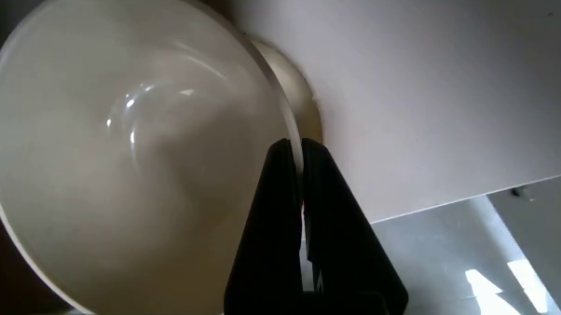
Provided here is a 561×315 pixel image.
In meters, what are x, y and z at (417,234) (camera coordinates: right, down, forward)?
(0.255, 0.144, 0.576)

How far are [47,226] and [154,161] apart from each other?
6.1cm

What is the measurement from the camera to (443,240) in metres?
0.56

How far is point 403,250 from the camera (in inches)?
22.89

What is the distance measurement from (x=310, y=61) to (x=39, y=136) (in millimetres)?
151

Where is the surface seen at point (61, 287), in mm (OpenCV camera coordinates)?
(-105, 62, 143)

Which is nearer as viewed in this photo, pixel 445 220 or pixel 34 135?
pixel 34 135

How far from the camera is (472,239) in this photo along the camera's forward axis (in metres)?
0.55

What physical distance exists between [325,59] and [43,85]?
5.77 inches

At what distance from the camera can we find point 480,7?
155 mm

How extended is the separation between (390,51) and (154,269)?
0.18m

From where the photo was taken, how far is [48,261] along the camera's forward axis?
14.7 cm

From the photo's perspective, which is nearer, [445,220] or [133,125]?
[133,125]

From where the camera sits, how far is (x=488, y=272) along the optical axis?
0.55m

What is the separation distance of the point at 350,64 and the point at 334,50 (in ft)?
0.04

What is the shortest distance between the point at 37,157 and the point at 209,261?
0.10 m

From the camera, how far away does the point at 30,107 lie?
5.70 inches

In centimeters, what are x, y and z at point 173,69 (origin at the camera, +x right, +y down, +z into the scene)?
(-5.6, -4.6, 15.7)

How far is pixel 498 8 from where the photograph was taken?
154 mm

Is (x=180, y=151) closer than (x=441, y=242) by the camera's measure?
Yes

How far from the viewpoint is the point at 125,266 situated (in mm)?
163
